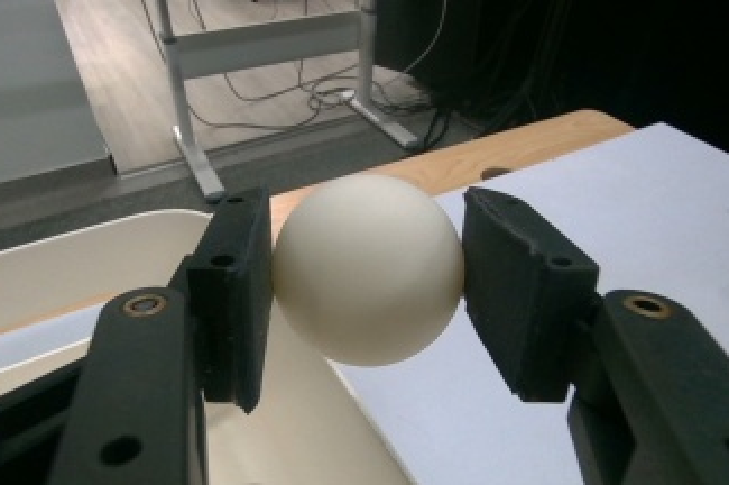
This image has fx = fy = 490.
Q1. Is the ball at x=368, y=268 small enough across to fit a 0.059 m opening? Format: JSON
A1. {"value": true}

